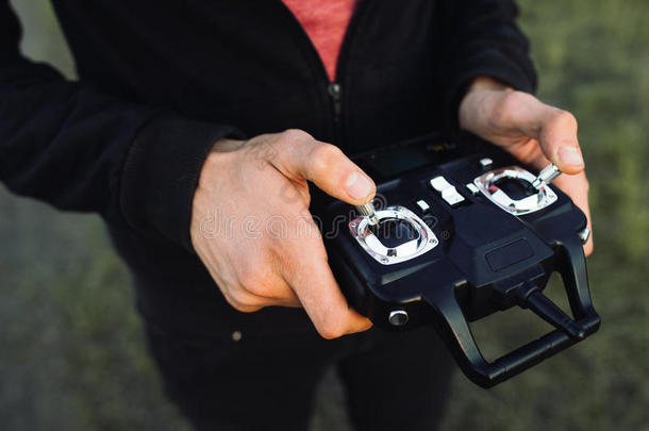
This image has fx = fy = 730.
Of point <345, 108> and point <181, 137>, the one nearer the lens is point <181, 137>.
Measured from the camera, the black plastic remote controller located at <461, 248> is 40.4 cm away.
The distance between the lens and point <40, 88> is 45.5 cm.
The depth of point <179, 57> is 46.3 cm.
Measured point to point, the black plastic remote controller located at <461, 248> and point <179, 57> are 21.5 cm apart.
The distance of point <345, 108> from point <181, 137> is about 12.3 cm.
